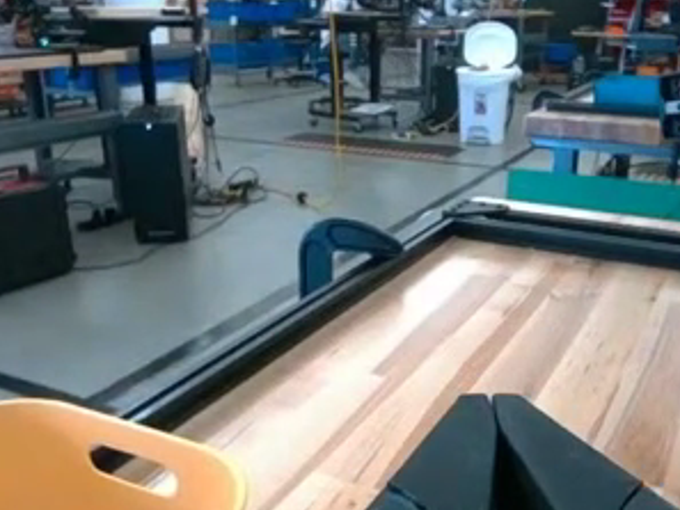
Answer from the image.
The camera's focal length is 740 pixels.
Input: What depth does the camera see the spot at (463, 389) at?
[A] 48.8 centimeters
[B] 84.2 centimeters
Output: [A] 48.8 centimeters
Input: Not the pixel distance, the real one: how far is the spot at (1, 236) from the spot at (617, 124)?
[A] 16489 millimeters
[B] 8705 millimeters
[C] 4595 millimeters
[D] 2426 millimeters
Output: [D] 2426 millimeters
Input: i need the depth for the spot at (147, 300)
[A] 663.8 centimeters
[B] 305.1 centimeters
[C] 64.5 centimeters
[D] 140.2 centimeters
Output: [B] 305.1 centimeters
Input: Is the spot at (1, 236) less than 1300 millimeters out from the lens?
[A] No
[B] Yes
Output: [A] No
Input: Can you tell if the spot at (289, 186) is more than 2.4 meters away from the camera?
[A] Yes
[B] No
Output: [A] Yes
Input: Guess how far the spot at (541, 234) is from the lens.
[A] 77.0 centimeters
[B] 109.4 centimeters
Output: [A] 77.0 centimeters
